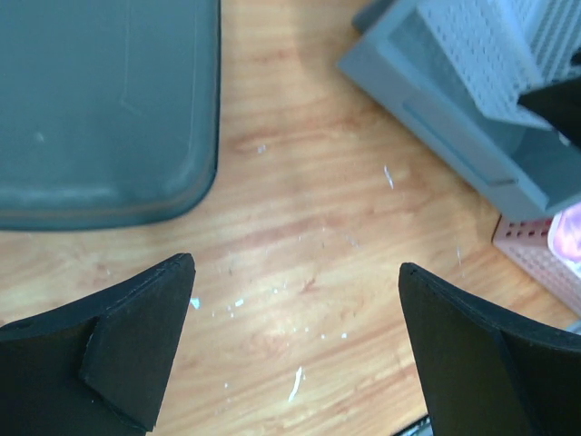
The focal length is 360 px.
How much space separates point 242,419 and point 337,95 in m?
0.347

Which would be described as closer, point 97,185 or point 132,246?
point 97,185

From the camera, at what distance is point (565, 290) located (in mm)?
497

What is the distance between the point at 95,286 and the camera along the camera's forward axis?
0.293 metres

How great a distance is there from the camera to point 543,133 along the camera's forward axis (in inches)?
18.07

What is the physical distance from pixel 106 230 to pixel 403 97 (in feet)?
0.967

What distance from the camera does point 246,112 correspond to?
0.346 metres

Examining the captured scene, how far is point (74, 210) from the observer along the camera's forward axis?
24.7cm

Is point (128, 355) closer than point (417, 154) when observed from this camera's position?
Yes

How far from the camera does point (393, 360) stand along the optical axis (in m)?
0.415

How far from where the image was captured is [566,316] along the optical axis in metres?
0.549

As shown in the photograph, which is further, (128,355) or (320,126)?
(320,126)

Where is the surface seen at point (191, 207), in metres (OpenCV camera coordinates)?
(-0.095, -0.012, 0.322)

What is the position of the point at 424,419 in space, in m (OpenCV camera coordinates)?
(0.159, 0.244, 0.433)

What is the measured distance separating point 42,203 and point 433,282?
24.8cm

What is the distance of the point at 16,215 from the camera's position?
0.802 feet

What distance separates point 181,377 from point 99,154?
0.673 ft
